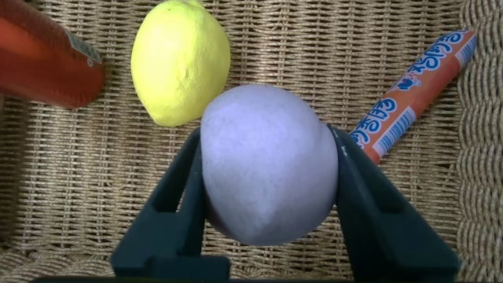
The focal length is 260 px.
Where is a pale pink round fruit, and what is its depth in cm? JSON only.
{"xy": [267, 173], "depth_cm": 9.1}
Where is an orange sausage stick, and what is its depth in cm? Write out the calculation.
Position in the image: (413, 93)
Opposite edges: (402, 77), (430, 103)
Size in the image = √((430 − 402)² + (103 − 77)²) = 38 px
Real size ≈ 2.8 cm
Depth = focal length × real size ÷ size in the image = 260 × 2.8 ÷ 38 = 19.2 cm
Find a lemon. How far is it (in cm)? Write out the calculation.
Position in the image: (180, 64)
Opposite edges: (130, 63), (229, 63)
Size in the image = 229 − 130 = 99 px
Real size ≈ 6.5 cm
Depth = focal length × real size ÷ size in the image = 260 × 6.5 ÷ 99 = 17.1 cm
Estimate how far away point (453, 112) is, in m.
0.208
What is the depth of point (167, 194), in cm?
9.3
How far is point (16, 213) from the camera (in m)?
0.212
